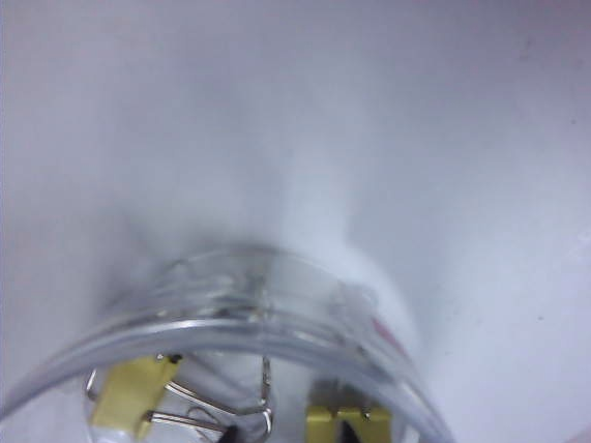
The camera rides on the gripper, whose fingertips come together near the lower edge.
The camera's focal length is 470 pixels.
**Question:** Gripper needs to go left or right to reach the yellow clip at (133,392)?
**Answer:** Left.

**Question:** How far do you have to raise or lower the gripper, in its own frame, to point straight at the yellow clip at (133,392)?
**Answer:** 2.0 centimetres down.

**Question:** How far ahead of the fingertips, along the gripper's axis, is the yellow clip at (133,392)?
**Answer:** 3.1 centimetres.

